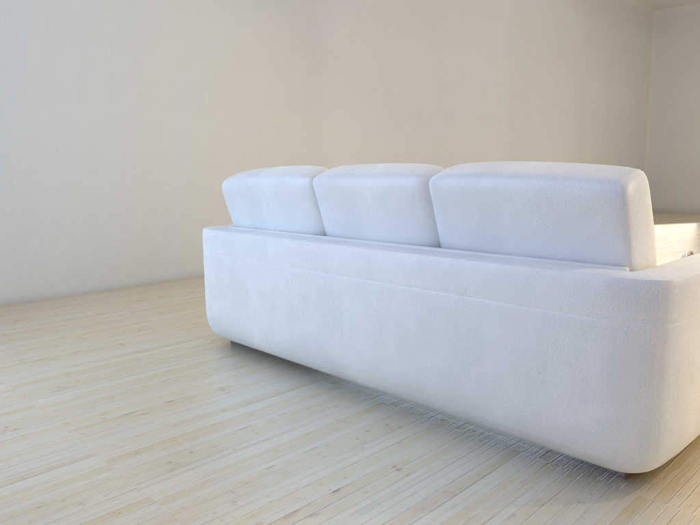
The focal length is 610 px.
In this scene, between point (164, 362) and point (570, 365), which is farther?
point (164, 362)

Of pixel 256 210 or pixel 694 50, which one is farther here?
pixel 694 50

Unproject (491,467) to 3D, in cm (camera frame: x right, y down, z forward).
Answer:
(40, 58, 171)

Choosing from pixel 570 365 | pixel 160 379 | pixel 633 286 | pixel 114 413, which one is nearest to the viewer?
pixel 633 286

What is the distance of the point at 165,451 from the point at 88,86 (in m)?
3.15

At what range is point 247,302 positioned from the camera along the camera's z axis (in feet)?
8.69

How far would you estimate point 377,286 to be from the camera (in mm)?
2076

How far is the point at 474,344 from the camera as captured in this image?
1.82 meters

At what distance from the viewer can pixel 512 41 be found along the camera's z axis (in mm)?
7729

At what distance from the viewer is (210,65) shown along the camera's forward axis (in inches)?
188

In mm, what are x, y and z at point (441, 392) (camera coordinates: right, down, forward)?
(291, 415, 1933)

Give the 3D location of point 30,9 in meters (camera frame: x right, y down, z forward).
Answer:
(-2.03, -1.60, 3.84)

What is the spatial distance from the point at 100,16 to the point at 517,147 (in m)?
5.55

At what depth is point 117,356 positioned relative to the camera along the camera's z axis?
2791mm

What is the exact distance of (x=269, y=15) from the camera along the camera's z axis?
16.8ft

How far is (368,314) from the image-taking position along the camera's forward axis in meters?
2.12

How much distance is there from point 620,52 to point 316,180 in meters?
9.47

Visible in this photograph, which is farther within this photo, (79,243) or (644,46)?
(644,46)

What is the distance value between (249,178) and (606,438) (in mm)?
1766

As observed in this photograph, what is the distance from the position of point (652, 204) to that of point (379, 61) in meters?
7.47

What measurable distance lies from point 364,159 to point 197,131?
6.18 ft

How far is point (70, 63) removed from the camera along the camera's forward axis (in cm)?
404

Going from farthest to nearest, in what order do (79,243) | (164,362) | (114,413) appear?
(79,243), (164,362), (114,413)
